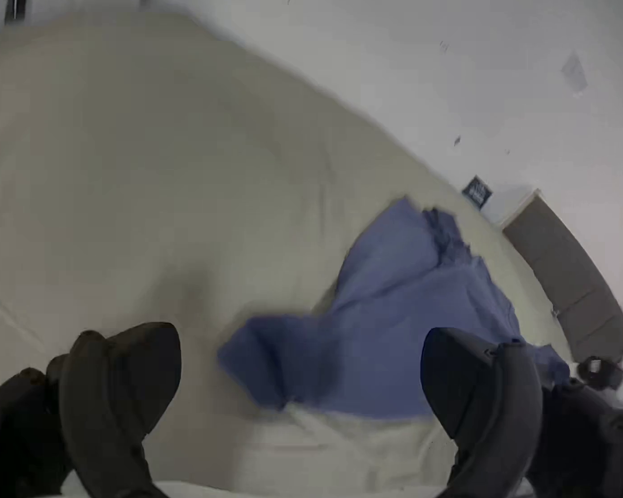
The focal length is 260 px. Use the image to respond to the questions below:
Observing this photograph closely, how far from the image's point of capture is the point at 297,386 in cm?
18.1

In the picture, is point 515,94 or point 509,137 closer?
point 515,94

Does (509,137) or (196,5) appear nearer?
(196,5)

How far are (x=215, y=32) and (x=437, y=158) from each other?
1167mm

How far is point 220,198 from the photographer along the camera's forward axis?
246 millimetres

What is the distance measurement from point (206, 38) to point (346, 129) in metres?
0.579

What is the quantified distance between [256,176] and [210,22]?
3.385 feet

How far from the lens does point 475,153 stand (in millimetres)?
1044

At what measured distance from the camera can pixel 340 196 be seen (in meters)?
0.389

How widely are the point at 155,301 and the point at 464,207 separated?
47.71 inches

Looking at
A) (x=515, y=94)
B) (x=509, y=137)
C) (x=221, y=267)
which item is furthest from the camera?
(x=509, y=137)

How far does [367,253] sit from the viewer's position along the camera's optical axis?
324mm

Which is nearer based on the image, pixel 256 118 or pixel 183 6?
pixel 256 118

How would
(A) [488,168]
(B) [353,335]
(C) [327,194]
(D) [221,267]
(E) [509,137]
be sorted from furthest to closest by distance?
1. (A) [488,168]
2. (E) [509,137]
3. (C) [327,194]
4. (B) [353,335]
5. (D) [221,267]

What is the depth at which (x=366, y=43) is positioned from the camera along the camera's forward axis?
777mm

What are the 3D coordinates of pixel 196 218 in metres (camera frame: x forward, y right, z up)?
(0.216, -0.105, 0.026)

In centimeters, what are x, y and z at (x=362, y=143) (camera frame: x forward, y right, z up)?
(68.1, 14.9, 30.0)

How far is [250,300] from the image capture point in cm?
20.5

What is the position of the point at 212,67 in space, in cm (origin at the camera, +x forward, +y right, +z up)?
(44.8, -22.7, 40.7)

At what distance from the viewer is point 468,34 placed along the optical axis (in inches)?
26.33

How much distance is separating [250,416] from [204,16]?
51.21 inches

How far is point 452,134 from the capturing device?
99.8 centimetres

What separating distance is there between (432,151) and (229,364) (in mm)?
1233
